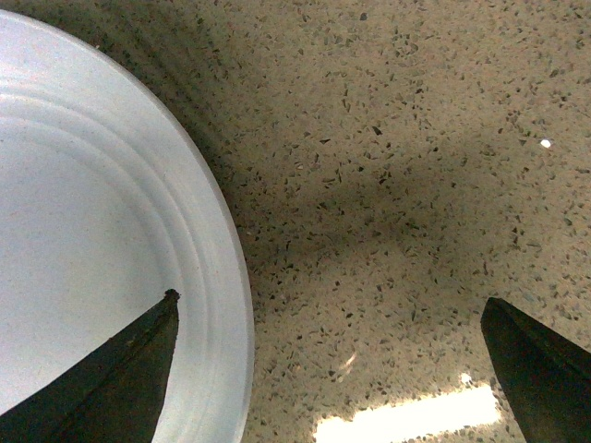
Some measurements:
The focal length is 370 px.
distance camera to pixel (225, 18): 14.6 centimetres
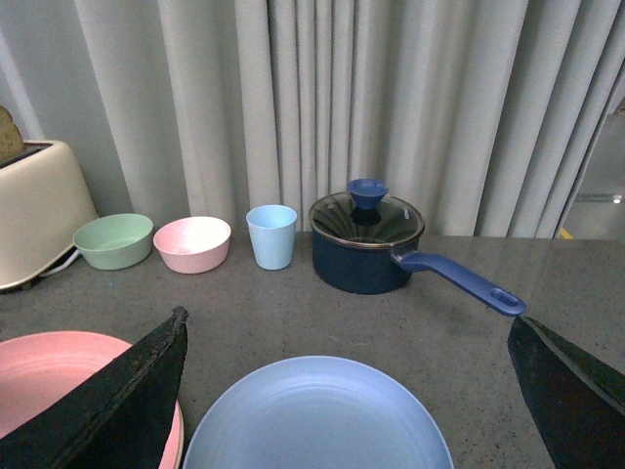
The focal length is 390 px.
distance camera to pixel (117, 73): 57.5 centimetres
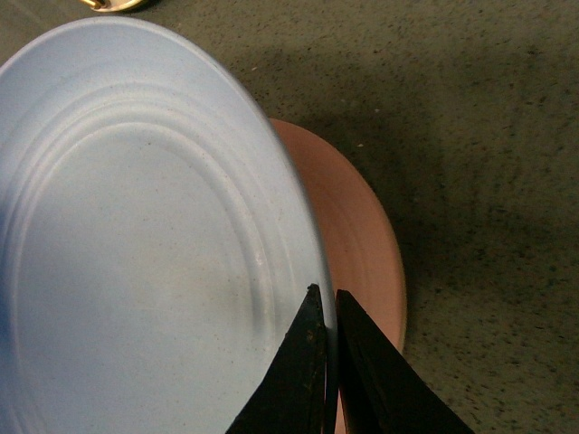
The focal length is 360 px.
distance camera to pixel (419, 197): 20.1 centimetres
